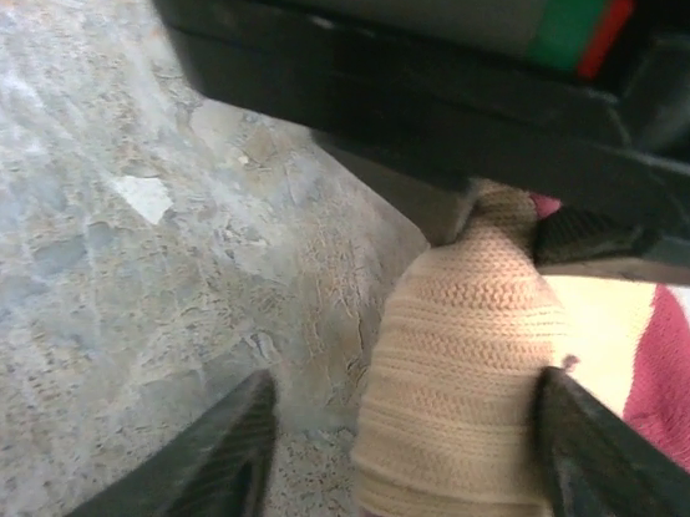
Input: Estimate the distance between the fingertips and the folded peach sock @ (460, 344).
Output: 1.7 cm.
